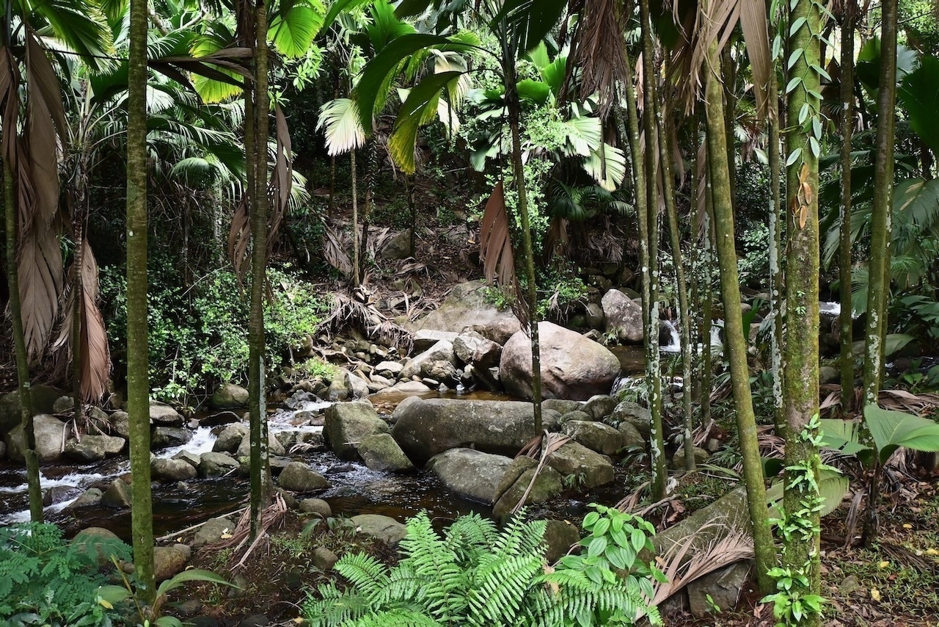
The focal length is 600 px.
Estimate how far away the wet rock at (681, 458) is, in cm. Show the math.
Edges: (672, 462), (708, 453)
Real size ≈ 31.6 cm
Size in the image = sqrt((708 - 672)^2 + (462 - 453)^2) = 37 px
Distance from the camera = focal length * real size / size in the image = 600 * 31.6 / 37 = 512.4 cm
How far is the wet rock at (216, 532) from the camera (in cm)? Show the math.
Edges: (194, 535), (235, 525)
Real size ≈ 33.0 cm
Size in the image = sqrt((235 - 194)^2 + (535 - 525)^2) = 42 px
Distance from the camera = focal length * real size / size in the image = 600 * 33.0 / 42 = 471.4 cm
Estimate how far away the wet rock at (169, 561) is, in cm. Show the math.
Edges: (159, 546), (159, 582)
Real size ≈ 24.6 cm
Size in the image = 582 - 546 = 36 px
Distance from the camera = focal length * real size / size in the image = 600 * 24.6 / 36 = 410.0 cm
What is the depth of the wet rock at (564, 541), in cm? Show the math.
Edges: (552, 520), (552, 563)
Real size ≈ 29.2 cm
Size in the image = 563 - 520 = 43 px
Distance from the camera = focal length * real size / size in the image = 600 * 29.2 / 43 = 407.4 cm
